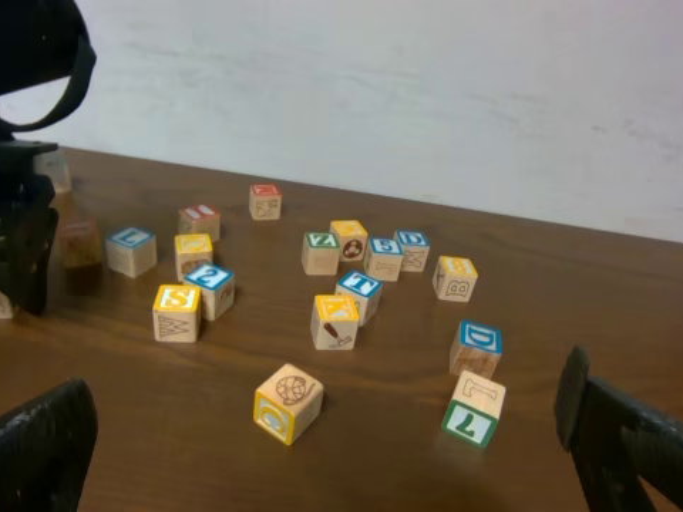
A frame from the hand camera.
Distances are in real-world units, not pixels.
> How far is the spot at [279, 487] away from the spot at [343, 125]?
Approximately 44.1 cm.
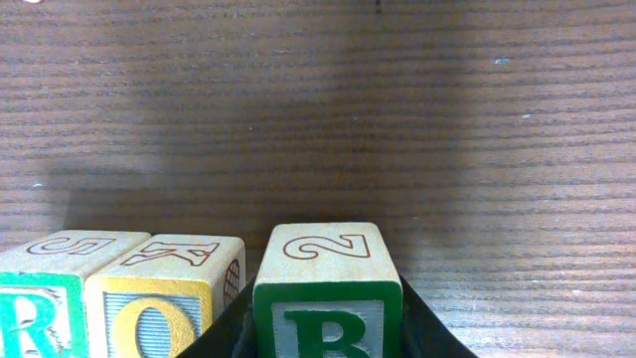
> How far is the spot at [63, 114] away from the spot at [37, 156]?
Approximately 1.6 cm.
